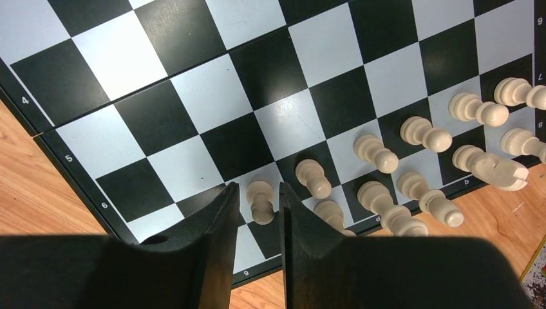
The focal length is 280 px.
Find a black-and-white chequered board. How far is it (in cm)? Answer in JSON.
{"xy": [183, 94], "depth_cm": 14.0}
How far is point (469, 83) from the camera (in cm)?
15.7
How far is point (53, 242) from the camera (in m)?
0.033
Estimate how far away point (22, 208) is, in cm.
16.8
